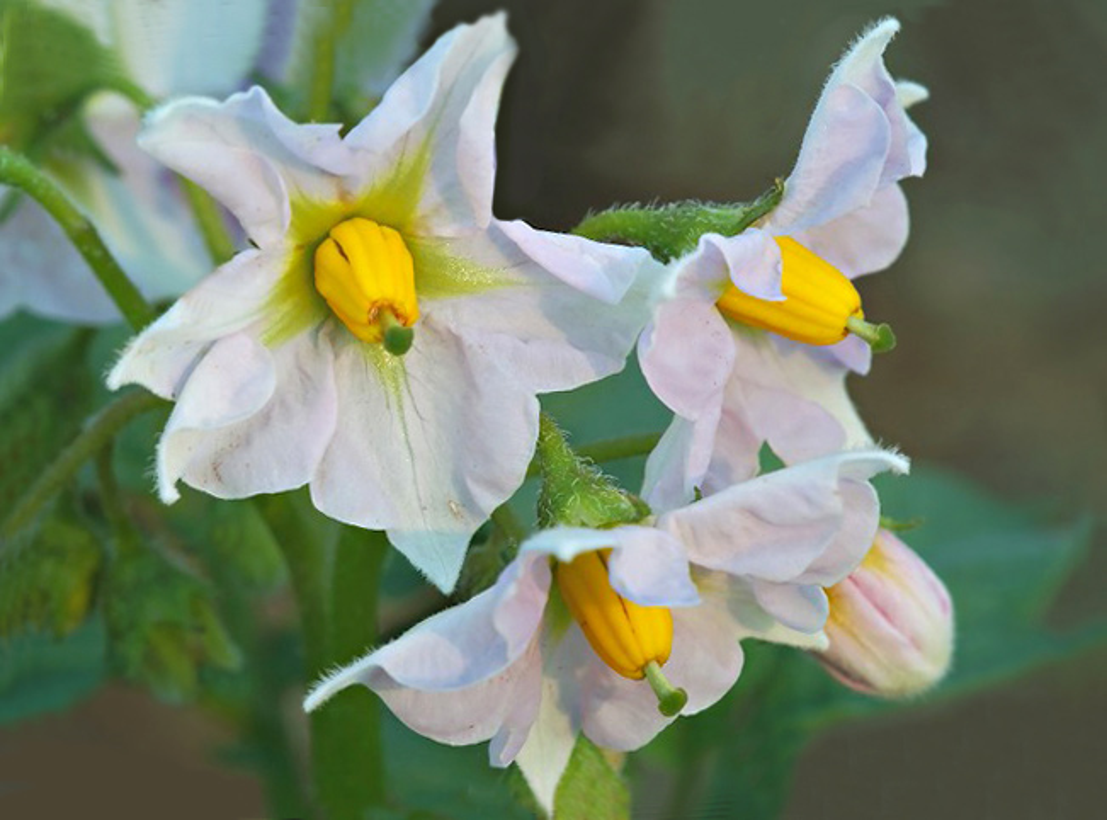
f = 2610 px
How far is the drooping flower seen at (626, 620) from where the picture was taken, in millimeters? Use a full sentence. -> The drooping flower seen at (626, 620) is at a depth of 130 mm.
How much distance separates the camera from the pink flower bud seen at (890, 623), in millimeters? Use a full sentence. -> The distance between the lens and the pink flower bud seen at (890, 623) is 146 mm.
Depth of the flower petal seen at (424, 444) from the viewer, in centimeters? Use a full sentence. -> Along the camera's viewing axis, the flower petal seen at (424, 444) is 13 cm out.
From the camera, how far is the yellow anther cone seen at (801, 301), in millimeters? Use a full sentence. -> The range from the camera to the yellow anther cone seen at (801, 301) is 136 mm.
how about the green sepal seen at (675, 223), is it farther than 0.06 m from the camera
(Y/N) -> Y.
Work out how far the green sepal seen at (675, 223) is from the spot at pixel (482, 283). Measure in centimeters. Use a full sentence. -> A string stretched from the green sepal seen at (675, 223) to the spot at pixel (482, 283) would measure 1 cm.
